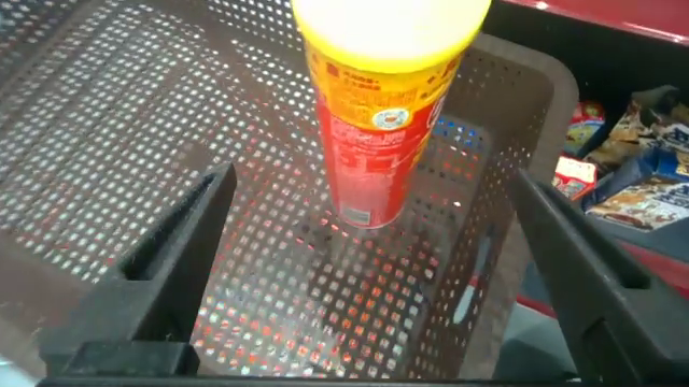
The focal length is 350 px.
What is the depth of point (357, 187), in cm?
20.7
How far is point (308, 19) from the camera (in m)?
0.108
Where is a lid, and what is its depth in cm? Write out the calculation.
Pixel: (381, 36)
Edge pixels: (305, 36), (474, 36)
Size in the image = 474 - 305 = 169 px
Real size ≈ 5.3 cm
Distance = focal length * real size / size in the image = 350 * 5.3 / 169 = 11.0 cm
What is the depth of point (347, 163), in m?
0.182
